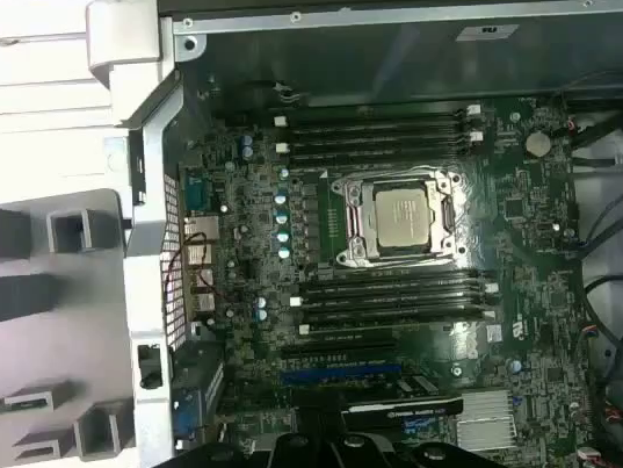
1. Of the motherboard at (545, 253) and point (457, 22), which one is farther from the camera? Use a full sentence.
Of the two, point (457, 22) and the motherboard at (545, 253), the farther is the motherboard at (545, 253).
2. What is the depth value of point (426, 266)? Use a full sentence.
From the lens, point (426, 266) is about 361 mm away.
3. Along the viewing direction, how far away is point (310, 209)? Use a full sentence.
The estimated depth of point (310, 209) from the camera is 353 mm.
